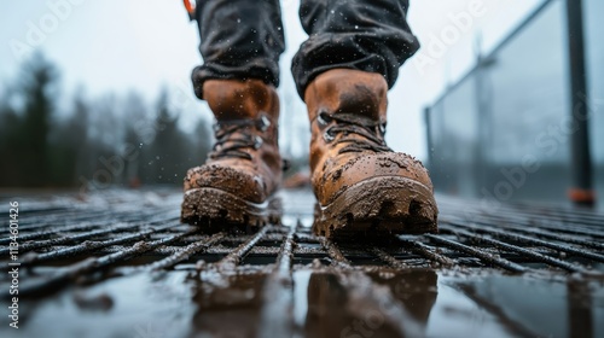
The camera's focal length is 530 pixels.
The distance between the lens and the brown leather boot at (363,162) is 49.9cm.
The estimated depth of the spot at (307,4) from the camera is 63.1cm.
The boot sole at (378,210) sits 47.1cm from the camera.
